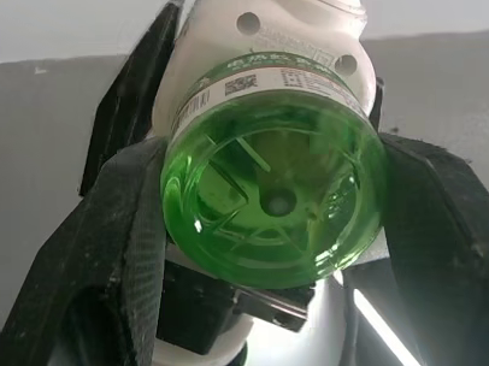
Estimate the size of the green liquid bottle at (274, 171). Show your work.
Physical span ≈ 4.6 cm
Opposite edges: (259, 286), (291, 55)
Apparent span = √((291 − 259)² + (286 − 55)²) = 233 px
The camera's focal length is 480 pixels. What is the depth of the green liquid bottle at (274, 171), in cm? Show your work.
Distance from the camera = focal length × physical span ÷ apparent span = 480 × 4.6 ÷ 233 = 9.5 cm
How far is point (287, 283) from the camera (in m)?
0.094
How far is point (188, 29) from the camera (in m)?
0.112
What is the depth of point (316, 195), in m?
0.091
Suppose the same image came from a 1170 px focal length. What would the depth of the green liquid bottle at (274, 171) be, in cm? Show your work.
Distance from the camera = focal length × physical span ÷ apparent span = 1170 × 4.6 ÷ 233 = 23.1 cm
